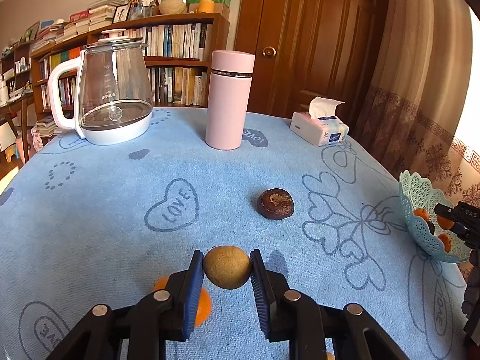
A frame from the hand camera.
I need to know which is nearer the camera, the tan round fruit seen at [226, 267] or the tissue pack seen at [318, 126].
Weighing the tan round fruit seen at [226, 267] against the tissue pack seen at [318, 126] for camera distance, the nearer is the tan round fruit.
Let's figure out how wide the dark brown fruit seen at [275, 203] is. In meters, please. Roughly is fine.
The dark brown fruit seen at [275, 203] measures 0.04 meters across.
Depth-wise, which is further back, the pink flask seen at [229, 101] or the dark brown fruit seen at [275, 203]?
Of the pink flask seen at [229, 101] and the dark brown fruit seen at [275, 203], the one sitting further away is the pink flask.
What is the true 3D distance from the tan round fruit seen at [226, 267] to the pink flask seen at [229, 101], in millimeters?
The pink flask seen at [229, 101] lies at a distance from the tan round fruit seen at [226, 267] of about 257 millimeters.
